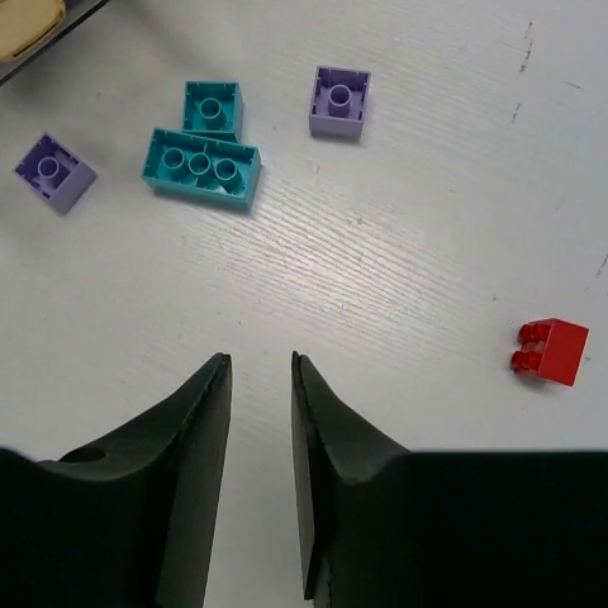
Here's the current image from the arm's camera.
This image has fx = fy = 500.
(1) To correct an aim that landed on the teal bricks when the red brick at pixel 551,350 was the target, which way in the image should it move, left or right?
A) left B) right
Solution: B
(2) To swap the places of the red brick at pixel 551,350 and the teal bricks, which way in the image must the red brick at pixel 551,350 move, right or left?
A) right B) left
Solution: B
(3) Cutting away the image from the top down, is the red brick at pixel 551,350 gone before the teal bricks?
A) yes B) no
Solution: B
